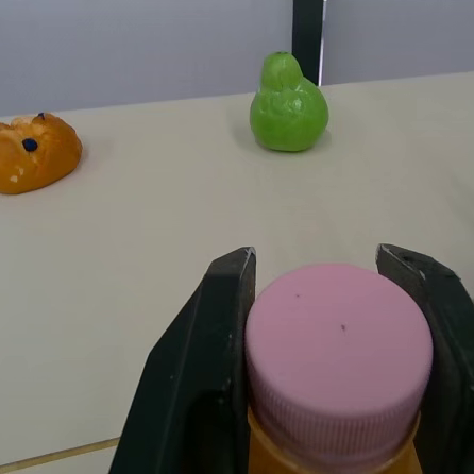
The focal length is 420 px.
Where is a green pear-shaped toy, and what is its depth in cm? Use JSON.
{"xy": [289, 107], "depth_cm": 37.6}
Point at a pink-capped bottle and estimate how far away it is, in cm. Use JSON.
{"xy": [338, 352], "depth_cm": 6.5}
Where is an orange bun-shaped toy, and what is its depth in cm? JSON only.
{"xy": [26, 152], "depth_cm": 33.9}
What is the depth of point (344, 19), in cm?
64.7
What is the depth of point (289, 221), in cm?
32.4
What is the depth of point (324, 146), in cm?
41.6
